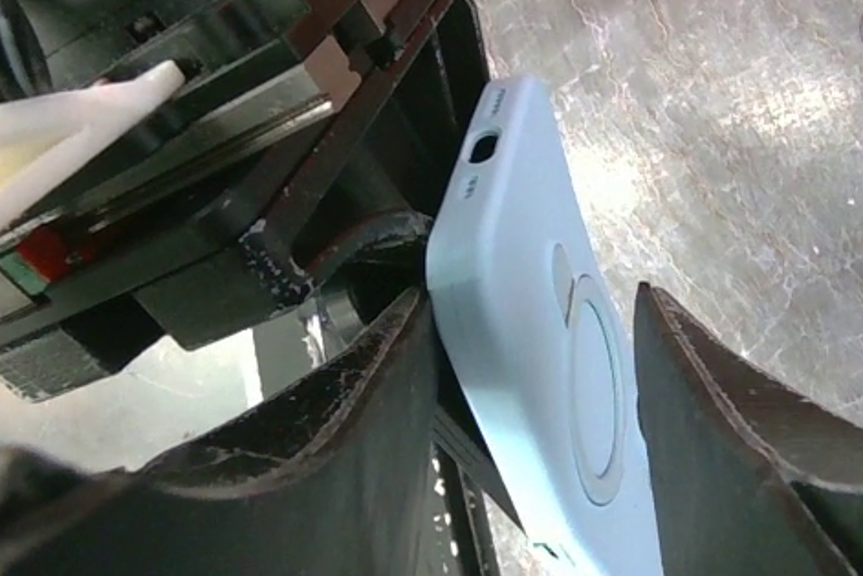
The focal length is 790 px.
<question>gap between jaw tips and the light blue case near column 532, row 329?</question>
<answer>Around 0.7 cm, I'd say.</answer>
